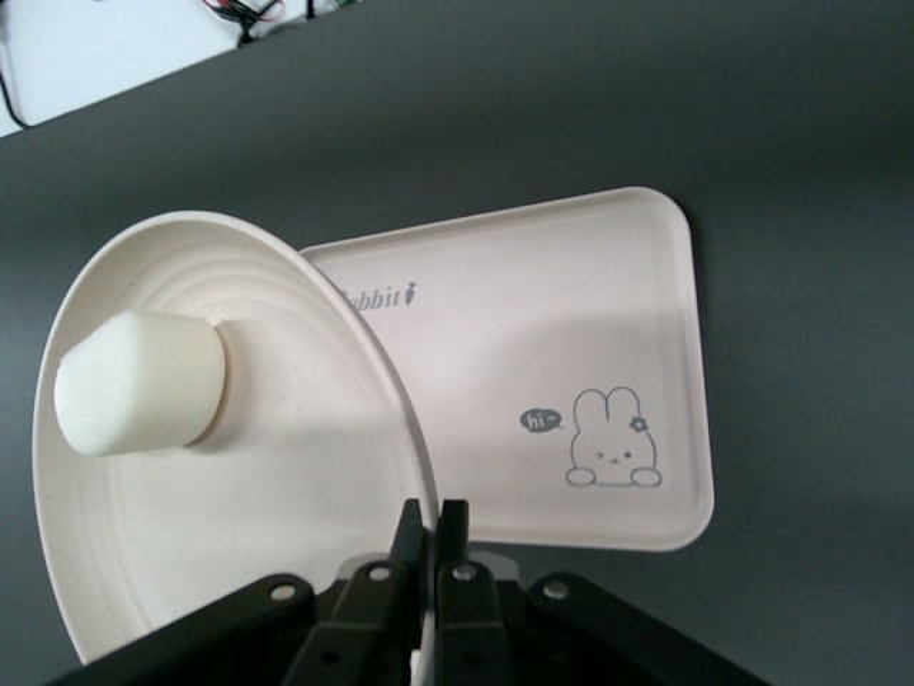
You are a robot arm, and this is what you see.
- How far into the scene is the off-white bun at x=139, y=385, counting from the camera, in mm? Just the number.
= 175
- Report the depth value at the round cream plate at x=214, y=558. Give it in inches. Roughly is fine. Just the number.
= 8
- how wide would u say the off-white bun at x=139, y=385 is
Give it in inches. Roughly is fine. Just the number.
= 2
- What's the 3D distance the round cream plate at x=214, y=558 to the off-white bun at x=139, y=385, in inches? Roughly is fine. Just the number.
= 3
